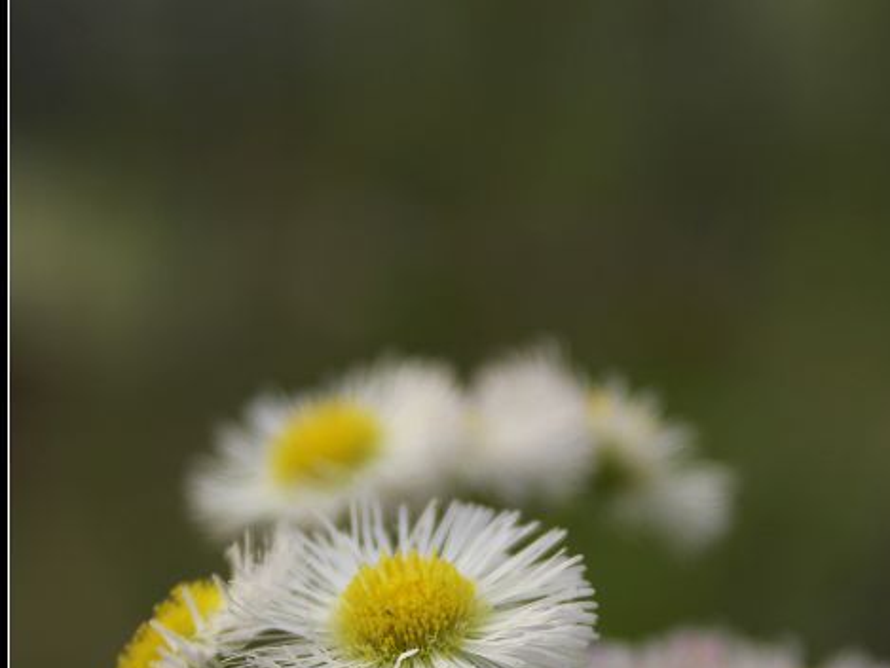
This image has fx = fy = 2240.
Query: Need depth of the yellow disc floret at (405, 608) from the camera.
Result: I'd estimate 0.118 metres.
